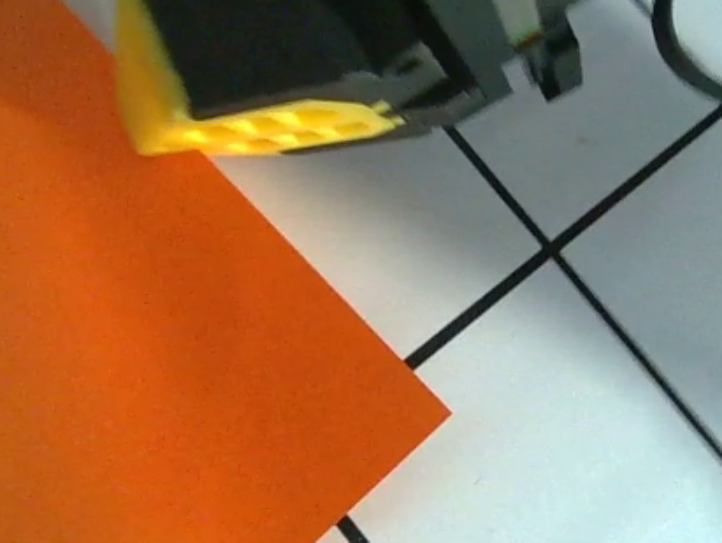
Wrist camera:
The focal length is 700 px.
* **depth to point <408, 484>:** 174mm
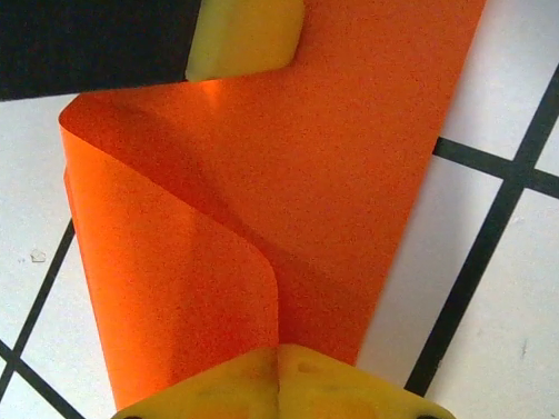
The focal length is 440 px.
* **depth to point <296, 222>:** 99mm
